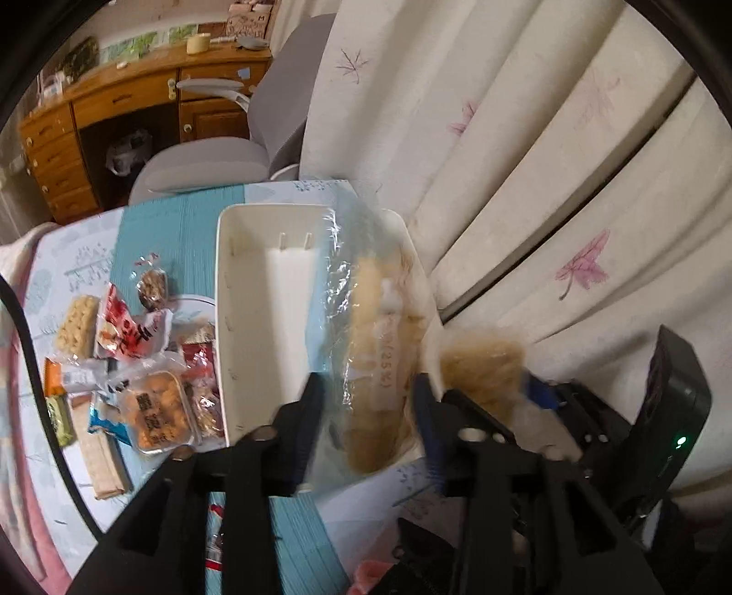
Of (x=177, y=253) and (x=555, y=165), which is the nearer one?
(x=555, y=165)

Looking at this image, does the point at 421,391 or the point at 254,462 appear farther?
the point at 421,391

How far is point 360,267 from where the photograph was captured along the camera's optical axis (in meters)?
0.099

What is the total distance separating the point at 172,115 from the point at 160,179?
0.811 meters

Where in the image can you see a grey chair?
(229, 155)

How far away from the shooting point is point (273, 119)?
550 mm

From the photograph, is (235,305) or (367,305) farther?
(235,305)

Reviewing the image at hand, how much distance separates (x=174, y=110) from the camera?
713 millimetres

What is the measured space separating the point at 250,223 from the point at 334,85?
0.261 m

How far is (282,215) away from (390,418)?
309mm

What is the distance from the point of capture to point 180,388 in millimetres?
236

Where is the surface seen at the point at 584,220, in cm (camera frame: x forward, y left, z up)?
(16.8, -17.9, 7.3)

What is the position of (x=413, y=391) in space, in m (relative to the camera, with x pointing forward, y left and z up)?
(0.104, -0.019, -0.031)

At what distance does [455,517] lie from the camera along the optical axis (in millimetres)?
300

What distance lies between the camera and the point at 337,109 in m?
0.376

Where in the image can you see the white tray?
(224, 293)

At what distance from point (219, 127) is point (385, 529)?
132.6 centimetres

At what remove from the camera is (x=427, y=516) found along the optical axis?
0.292m

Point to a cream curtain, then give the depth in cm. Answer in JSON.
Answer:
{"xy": [526, 183], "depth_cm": 19.6}

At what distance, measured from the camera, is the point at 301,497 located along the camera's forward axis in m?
0.263
